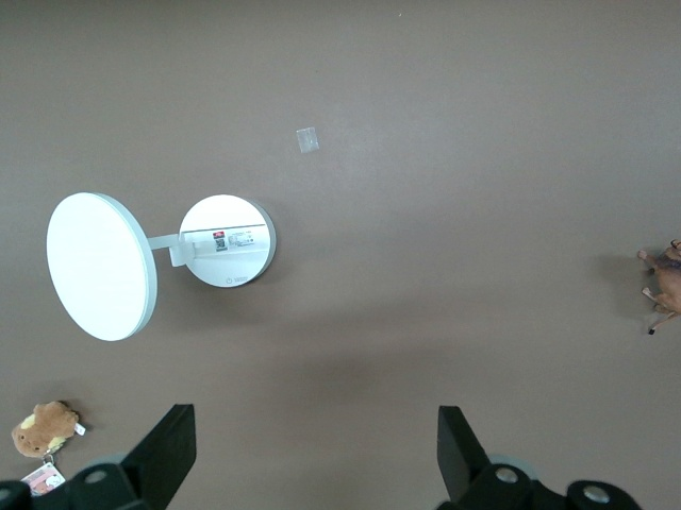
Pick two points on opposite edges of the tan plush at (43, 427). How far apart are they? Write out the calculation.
Actual span ≈ 6.0 cm
Edge pixels: (32, 414), (60, 447)
Span in pixels = √((60 - 32)² + (447 - 414)²) = 43 px
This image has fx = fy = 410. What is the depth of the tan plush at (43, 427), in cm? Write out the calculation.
Depth = focal length · actual span / span in pixels = 410 · 6.0 / 43 = 57.2 cm
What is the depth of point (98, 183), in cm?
55.2
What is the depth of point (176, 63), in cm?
53.2
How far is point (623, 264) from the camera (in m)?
0.54
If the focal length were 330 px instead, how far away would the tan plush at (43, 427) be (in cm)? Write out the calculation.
Depth = focal length · actual span / span in pixels = 330 · 6.0 / 43 = 46.0 cm
